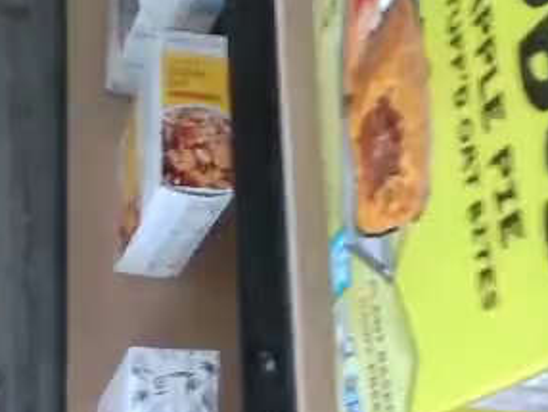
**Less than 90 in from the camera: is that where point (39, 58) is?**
Yep

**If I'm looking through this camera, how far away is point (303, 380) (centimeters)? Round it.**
I'd say 34 cm.

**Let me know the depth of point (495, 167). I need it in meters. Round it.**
Close to 0.26 m.

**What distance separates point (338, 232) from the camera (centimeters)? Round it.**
34 cm, roughly.

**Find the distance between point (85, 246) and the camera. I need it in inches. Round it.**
40 in from the camera.

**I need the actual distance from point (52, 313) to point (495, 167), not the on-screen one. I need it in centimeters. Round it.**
Roughly 85 cm in a straight line.

